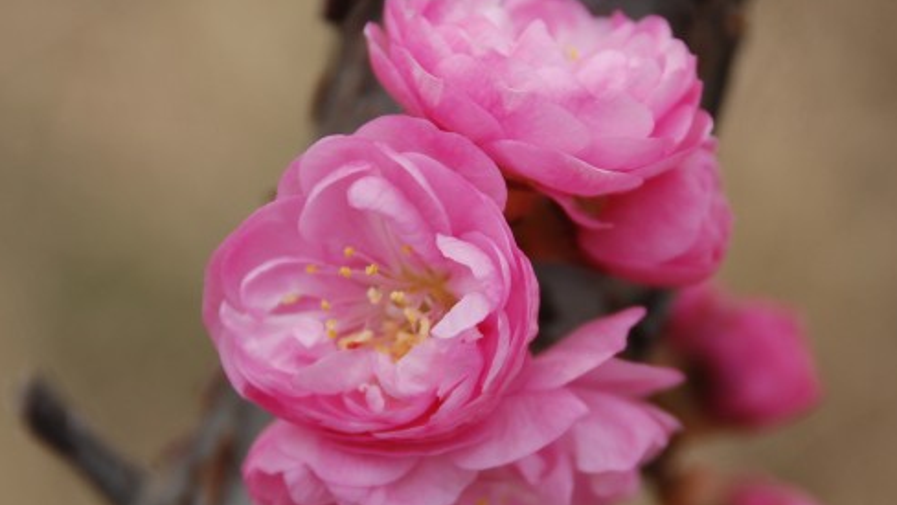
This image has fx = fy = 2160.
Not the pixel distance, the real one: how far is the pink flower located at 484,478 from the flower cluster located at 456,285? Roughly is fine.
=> Around 15 millimeters
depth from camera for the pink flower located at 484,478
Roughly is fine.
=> Around 147 millimeters
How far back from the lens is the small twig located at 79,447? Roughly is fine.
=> Around 198 millimeters
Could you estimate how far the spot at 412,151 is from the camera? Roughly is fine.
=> Around 144 millimeters
